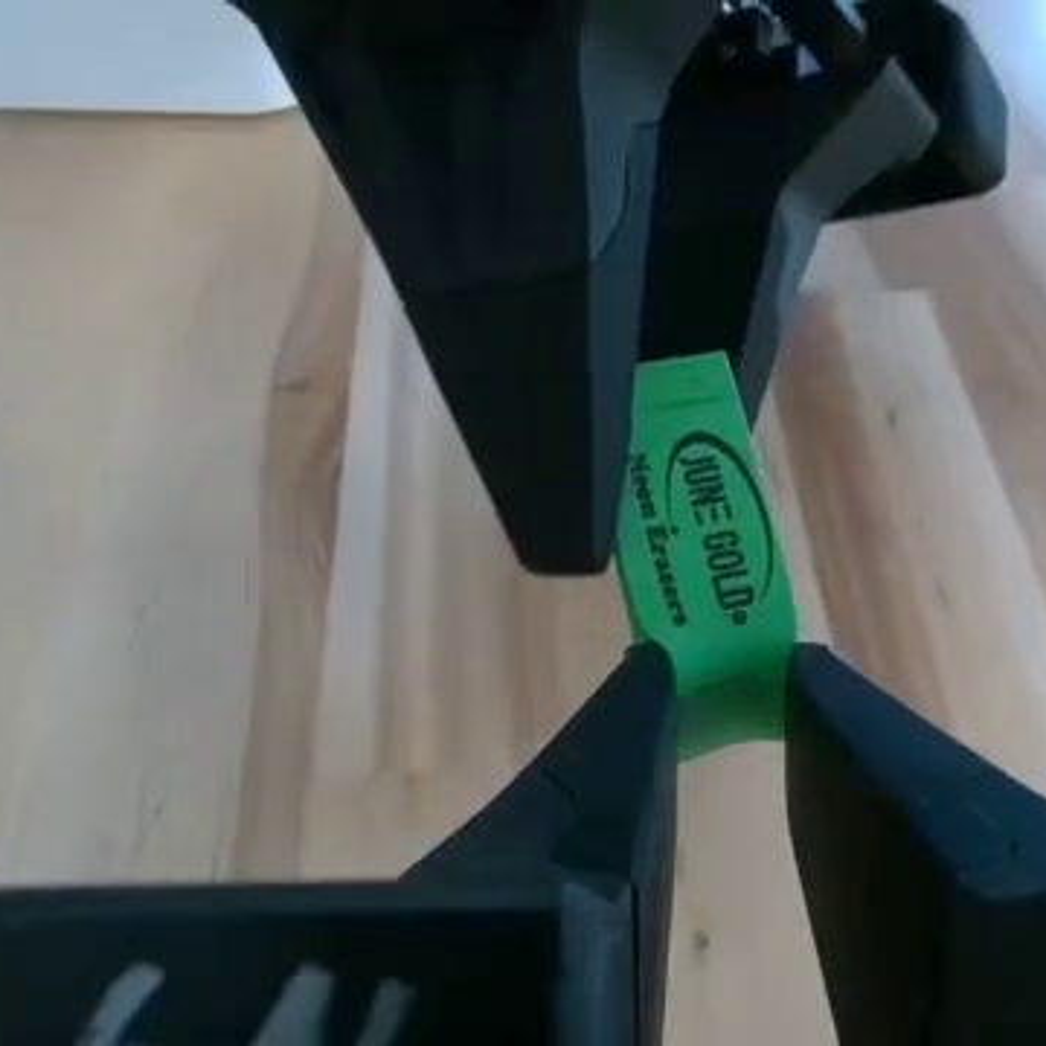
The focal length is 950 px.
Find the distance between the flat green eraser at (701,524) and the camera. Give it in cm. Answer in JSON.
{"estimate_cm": 11.0}
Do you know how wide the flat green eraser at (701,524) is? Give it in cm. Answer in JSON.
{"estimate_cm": 1.9}
